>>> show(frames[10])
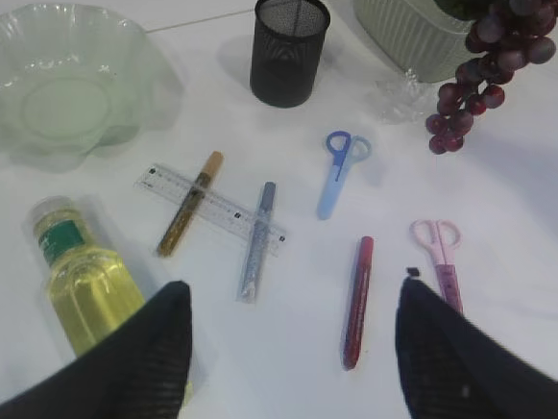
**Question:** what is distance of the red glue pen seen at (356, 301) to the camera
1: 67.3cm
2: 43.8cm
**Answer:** 2

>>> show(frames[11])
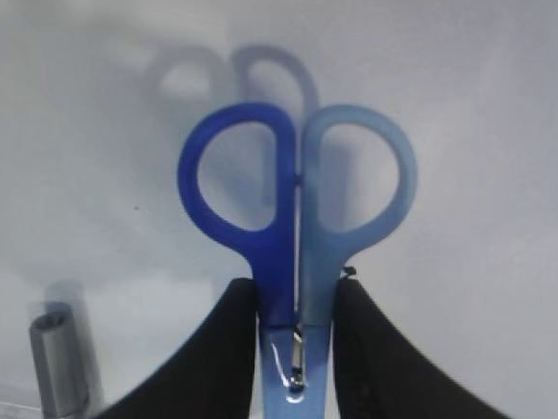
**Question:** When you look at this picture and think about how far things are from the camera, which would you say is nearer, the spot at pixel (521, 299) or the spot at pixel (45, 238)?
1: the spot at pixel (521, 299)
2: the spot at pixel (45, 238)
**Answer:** 2

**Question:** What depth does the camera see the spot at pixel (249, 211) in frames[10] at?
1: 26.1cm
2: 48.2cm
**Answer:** 2

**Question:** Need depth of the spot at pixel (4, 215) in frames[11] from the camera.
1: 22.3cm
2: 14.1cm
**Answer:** 2

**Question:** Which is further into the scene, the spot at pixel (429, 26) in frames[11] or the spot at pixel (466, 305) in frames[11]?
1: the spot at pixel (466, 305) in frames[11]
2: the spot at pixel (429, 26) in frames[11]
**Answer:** 1

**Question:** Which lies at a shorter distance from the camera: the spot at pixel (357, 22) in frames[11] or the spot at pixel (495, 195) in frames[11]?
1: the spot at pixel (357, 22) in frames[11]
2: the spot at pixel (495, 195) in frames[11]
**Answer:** 1

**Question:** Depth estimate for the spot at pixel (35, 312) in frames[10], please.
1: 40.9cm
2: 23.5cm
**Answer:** 1

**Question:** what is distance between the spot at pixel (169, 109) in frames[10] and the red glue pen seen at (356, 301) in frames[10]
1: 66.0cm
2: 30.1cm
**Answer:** 2

